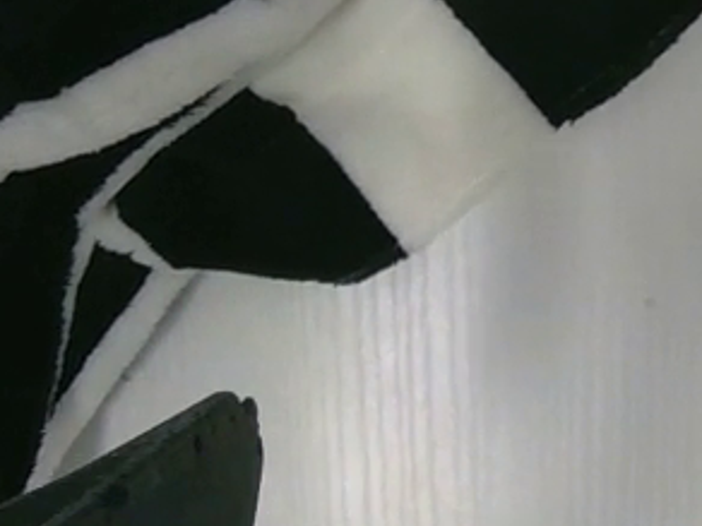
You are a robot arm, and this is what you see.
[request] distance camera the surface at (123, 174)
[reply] 272 millimeters
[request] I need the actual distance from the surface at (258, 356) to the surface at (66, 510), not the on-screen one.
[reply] 201 millimeters
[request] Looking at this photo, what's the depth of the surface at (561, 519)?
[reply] 290 millimeters
